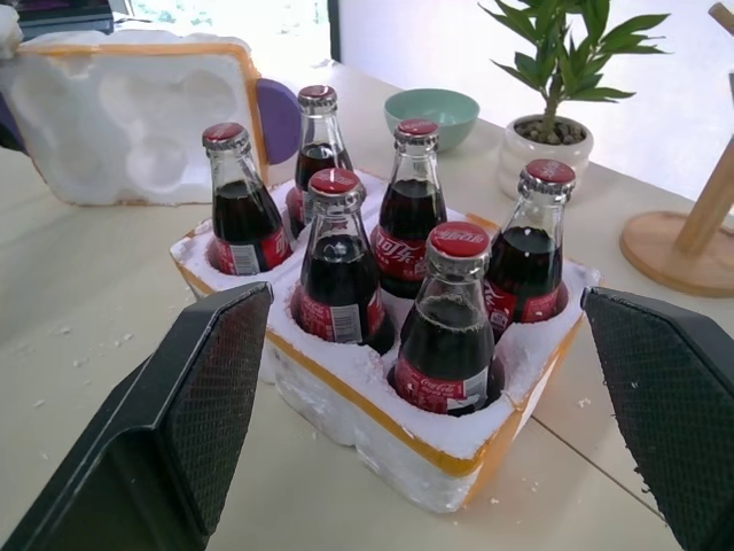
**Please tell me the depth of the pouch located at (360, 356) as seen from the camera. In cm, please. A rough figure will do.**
no pouch visible

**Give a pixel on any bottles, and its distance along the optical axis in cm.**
(458, 311), 21 cm

